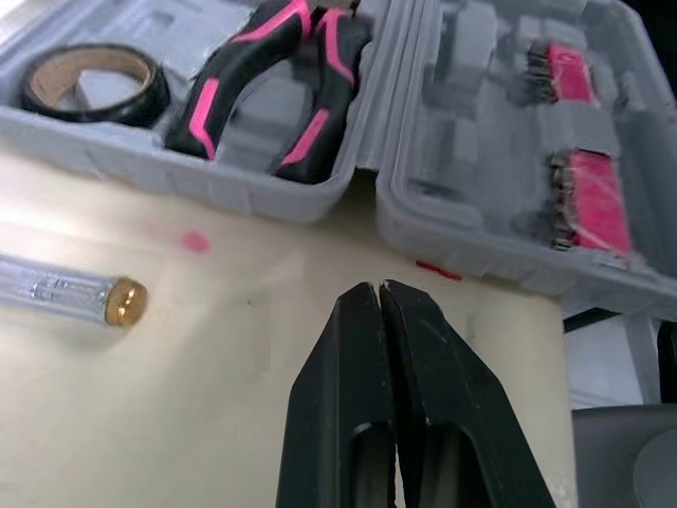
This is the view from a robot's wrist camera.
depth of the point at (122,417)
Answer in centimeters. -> 11.8
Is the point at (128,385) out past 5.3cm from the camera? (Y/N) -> Y
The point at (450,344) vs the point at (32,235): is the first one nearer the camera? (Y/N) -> Y
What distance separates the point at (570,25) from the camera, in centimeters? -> 22.4
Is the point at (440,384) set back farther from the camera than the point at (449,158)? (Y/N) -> N
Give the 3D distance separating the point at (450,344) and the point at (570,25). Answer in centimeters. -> 23.3
